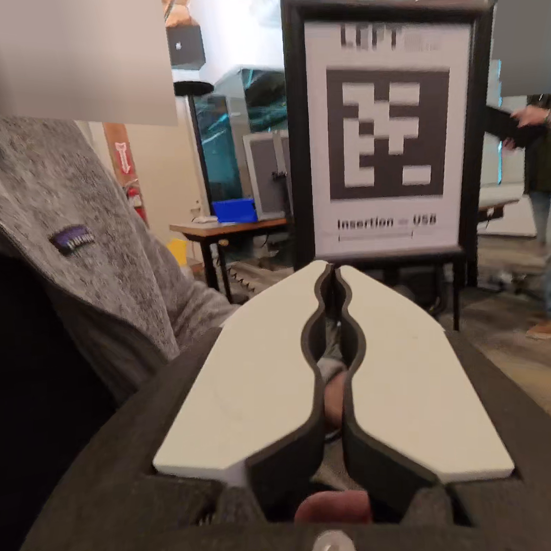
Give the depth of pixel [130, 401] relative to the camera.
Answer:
8.1 centimeters.
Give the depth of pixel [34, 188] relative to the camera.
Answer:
31.7 centimeters.
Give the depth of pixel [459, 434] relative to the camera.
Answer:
6.5 centimeters.
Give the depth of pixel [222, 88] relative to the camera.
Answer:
511.9 centimeters.
